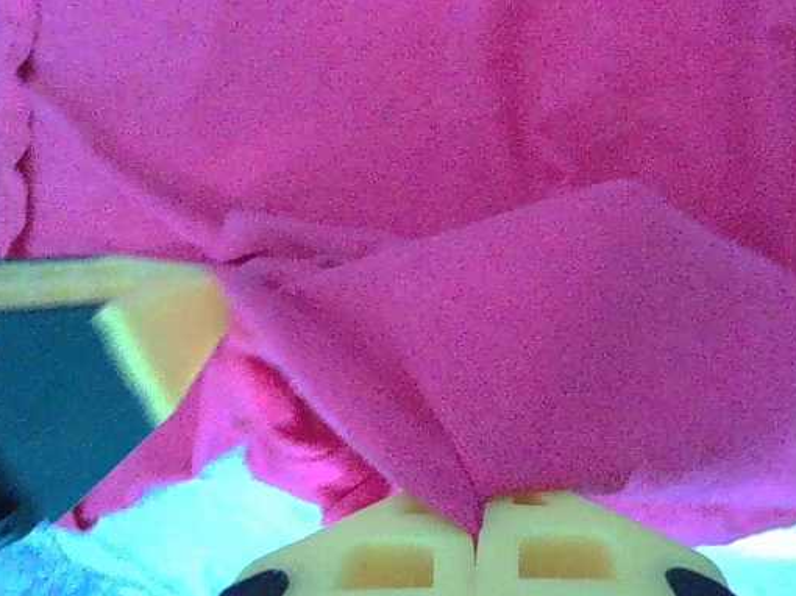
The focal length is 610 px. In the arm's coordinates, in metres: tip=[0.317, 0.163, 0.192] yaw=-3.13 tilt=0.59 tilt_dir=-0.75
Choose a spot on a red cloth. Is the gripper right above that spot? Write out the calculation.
Red cloth: at (469, 119)
Going straight down, the gripper lands at: (654, 339)
Gap right in the image ≈ -0.082 m
Gap up in the image ≈ 0.096 m
Image right, in the arm's axes = (cos(yaw), sin(yaw)) = (cos(-3.13), sin(-3.13)) = (-1.000, -0.012)
Image up, in the arm's axes = (-sin(yaw), cos(yaw)) = (0.012, -1.000)
Move = gap right · image right + gap up · image up = -0.082 · (-1.000, -0.012) + 0.096 · (0.012, -1.000) = (0.083, -0.095) m
Target = tip + move = (0.317, 0.163) + (0.083, -0.095) = (0.400, 0.068) m
Distance to move = √(0.083² + (-0.095)²) = 0.126 m
Lined up (within 0.02 m)? 0.126 ≥ 0.02, so no
